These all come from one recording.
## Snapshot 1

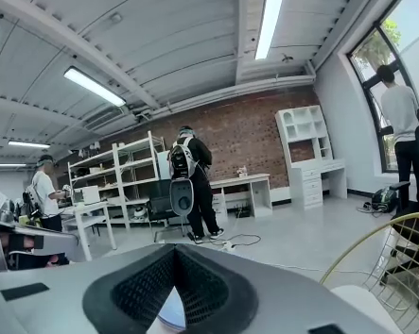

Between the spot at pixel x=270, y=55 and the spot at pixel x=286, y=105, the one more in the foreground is the spot at pixel x=270, y=55.
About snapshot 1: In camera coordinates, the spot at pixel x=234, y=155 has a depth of 3.12 m.
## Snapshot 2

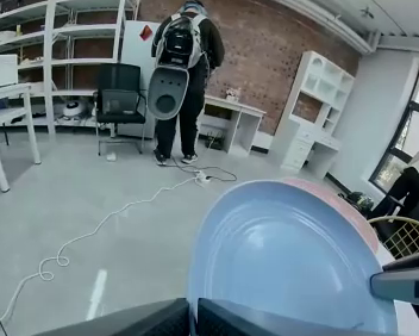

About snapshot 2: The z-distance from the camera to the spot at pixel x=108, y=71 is 1.90 m.
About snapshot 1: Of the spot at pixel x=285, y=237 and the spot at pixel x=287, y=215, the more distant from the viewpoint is the spot at pixel x=287, y=215.
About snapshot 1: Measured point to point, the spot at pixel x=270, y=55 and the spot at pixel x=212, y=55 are 1.14 m apart.
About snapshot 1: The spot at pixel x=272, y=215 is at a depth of 2.43 m.
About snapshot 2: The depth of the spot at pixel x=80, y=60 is 1.88 m.
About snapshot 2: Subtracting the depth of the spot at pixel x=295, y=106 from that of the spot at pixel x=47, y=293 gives -2.59 m.
